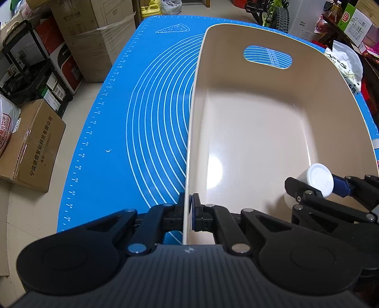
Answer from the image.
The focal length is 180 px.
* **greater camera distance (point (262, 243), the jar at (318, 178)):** jar at (318, 178)
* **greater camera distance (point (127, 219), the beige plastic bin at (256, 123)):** beige plastic bin at (256, 123)
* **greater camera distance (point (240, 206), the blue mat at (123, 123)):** blue mat at (123, 123)
